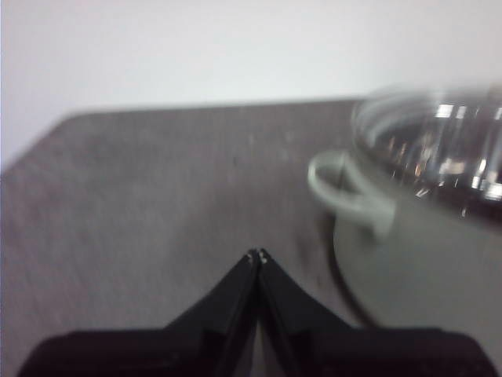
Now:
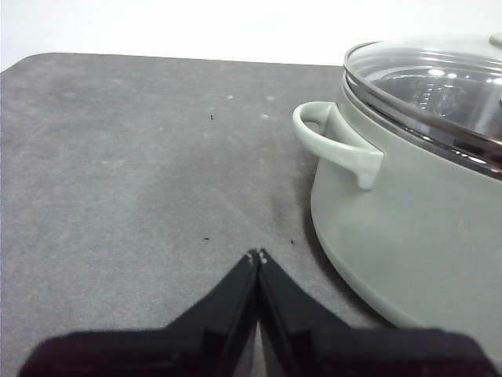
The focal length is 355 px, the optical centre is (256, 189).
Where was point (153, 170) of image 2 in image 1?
[182, 217]
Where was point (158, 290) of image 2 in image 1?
hidden
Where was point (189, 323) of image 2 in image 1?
on the gripper
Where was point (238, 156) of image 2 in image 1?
[262, 197]
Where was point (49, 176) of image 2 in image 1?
[88, 228]
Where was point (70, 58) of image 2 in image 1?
[103, 116]
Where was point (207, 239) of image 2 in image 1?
hidden
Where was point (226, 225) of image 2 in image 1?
hidden
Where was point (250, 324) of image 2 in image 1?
on the gripper
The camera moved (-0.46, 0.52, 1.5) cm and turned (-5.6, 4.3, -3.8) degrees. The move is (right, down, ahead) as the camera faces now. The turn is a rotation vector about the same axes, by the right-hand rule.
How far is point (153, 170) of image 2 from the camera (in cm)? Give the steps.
Match in image 1: (182, 217)
Lens distortion: small
Corrected for the turn = (182, 217) rotated by (5.6, -4.3, 3.8) degrees = (153, 177)
Disparity in y = 177 - 170 = 7 px, too small to triangulate
Depth by eye ~ 38.2 cm
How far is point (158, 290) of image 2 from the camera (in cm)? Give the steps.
Match in image 1: hidden, so can't triangulate
Depth by eye ~ 25.8 cm
